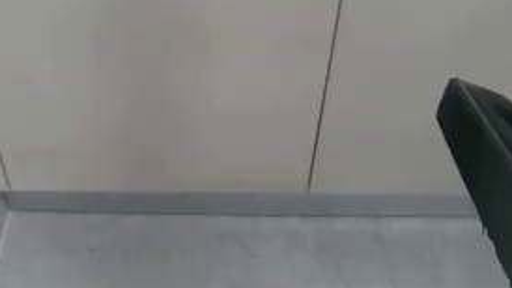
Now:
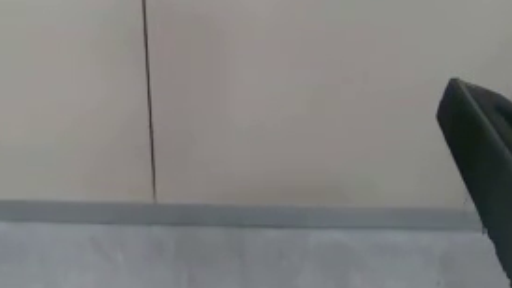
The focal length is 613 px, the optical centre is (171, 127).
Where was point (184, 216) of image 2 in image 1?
[317, 201]
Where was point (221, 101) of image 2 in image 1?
[391, 87]
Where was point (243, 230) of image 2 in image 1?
[375, 215]
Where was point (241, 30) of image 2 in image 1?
[429, 17]
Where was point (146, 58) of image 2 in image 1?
[329, 45]
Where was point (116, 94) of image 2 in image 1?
[291, 81]
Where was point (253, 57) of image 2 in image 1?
[433, 42]
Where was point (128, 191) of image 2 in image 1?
[279, 177]
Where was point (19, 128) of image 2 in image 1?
[187, 115]
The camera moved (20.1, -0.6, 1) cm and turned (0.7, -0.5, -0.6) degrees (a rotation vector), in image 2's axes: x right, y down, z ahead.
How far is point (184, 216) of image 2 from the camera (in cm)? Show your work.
Same point in image 1: (317, 201)
Lens distortion: small
Without the rotation = (317, 201) rotated by (-0.7, 0.5, 0.6) degrees = (322, 210)
Disparity in x = 322 - 184 = 138 px
Pixels from centre = 322 - 171 = 151 px
Depth = (focal length * move right - pixels from centre * move ahead) / disparity = (613 * 20.1 - 151 * 1) / 138 = (12321.3 - 151) / 138 = 12170.3 / 138 = 88.2 cm
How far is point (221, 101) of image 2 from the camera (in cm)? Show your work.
Same point in image 1: (391, 87)
Lens distortion: small
Without the rotation = (391, 87) rotated by (-0.7, 0.5, 0.6) degrees = (397, 97)
Disparity in x = 397 - 221 = 176 px
Pixels from centre = 397 - 171 = 226 px
Depth = (focal length * move right - pixels from centre * move ahead) / disparity = (613 * 20.1 - 226 * 1) / 176 = (12321.3 - 226) / 176 = 12095.3 / 176 = 68.7 cm
